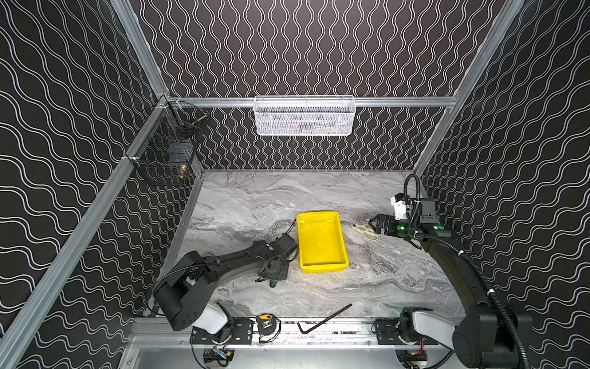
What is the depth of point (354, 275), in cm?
87.9
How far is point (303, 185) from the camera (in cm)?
117.1
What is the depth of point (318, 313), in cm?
79.8
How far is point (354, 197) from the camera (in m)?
1.118
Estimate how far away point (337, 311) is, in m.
0.795
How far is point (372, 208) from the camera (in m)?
1.081
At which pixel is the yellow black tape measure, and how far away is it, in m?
(266, 322), 0.749 m
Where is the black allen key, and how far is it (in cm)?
(329, 317), 78.3 cm
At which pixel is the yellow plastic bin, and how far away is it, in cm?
(322, 245), 94.0 cm
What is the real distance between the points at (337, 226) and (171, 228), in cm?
72.8
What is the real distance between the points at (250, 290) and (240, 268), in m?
0.373
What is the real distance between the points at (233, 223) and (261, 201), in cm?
16.6
